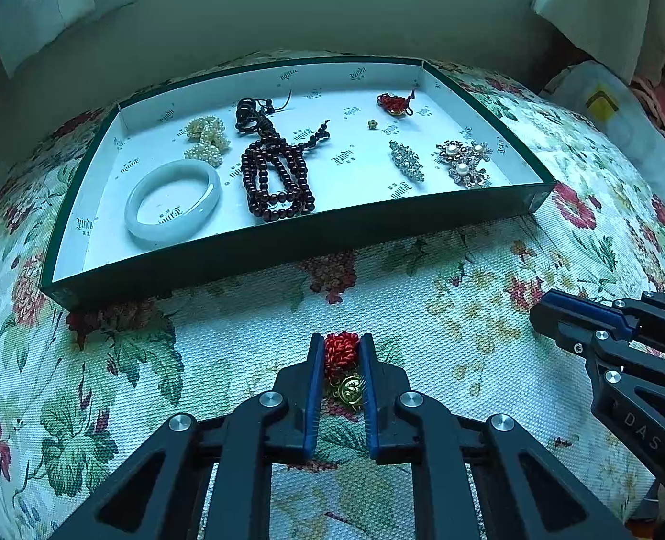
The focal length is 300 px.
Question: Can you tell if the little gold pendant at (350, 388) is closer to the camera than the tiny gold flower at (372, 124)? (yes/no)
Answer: Yes

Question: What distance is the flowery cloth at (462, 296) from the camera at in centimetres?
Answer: 14.7

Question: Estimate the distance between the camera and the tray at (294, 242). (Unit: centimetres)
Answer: 13.7

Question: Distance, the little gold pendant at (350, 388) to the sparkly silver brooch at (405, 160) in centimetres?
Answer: 15.3

